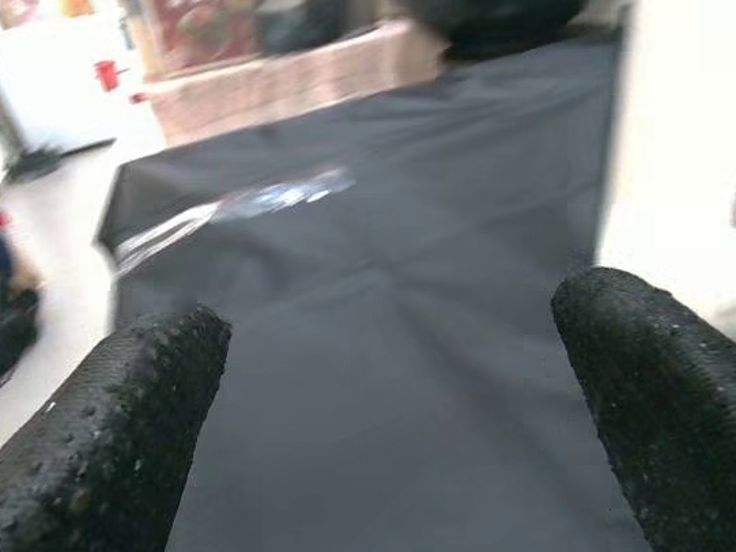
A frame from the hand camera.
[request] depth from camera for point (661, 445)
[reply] 7.3 cm
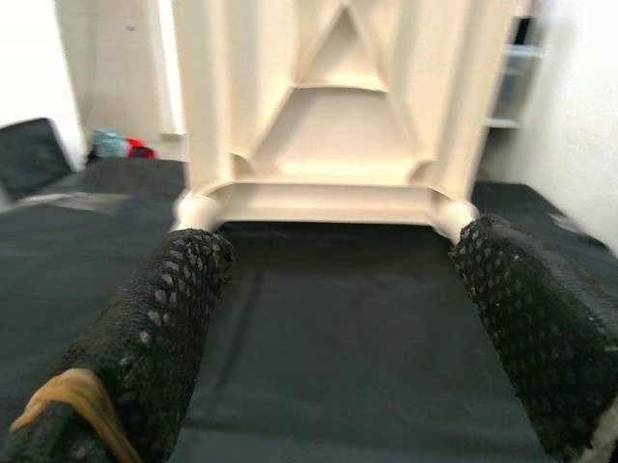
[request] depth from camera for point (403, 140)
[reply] 44.1 cm
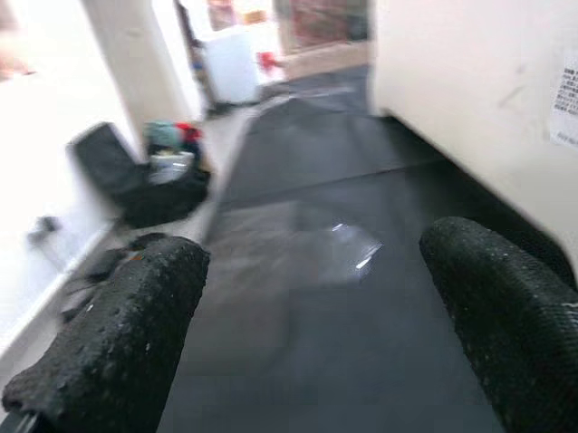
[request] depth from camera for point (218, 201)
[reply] 32.9 cm
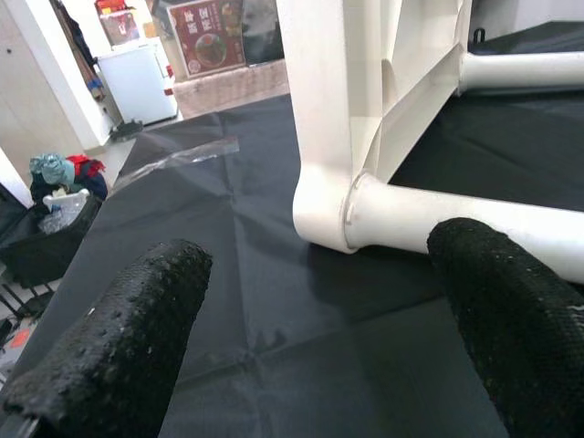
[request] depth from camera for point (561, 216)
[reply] 17.8 cm
